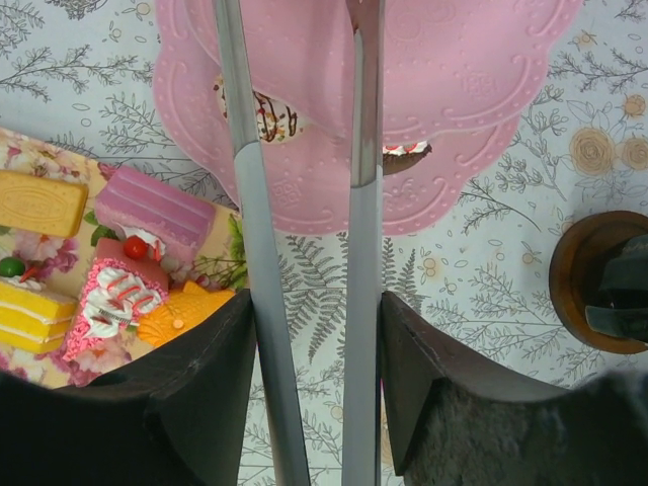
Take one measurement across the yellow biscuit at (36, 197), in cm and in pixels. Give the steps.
Real span: about 3.4 cm
Edge pixels: (30, 230), (40, 177)
Apparent span = sqrt((40 - 30)^2 + (230 - 177)^2) = 54 px
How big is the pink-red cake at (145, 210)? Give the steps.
Real span: about 6.7 cm
Edge pixels: (101, 191), (205, 238)
Apparent span = sqrt((205 - 101)^2 + (238 - 191)^2) = 114 px
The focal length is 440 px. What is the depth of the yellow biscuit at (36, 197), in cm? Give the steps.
Distance from the camera = focal length * real span / apparent span = 440 * 3.4 / 54 = 27.7 cm
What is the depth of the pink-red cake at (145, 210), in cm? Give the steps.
Distance from the camera = focal length * real span / apparent span = 440 * 6.7 / 114 = 25.9 cm
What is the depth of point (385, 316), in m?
0.124
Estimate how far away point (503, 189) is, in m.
0.332
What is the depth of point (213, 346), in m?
0.093
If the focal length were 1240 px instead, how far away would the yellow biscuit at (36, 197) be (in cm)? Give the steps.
Distance from the camera = focal length * real span / apparent span = 1240 * 3.4 / 54 = 78.1 cm
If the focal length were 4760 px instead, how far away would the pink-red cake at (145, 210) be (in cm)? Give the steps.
Distance from the camera = focal length * real span / apparent span = 4760 * 6.7 / 114 = 279.8 cm
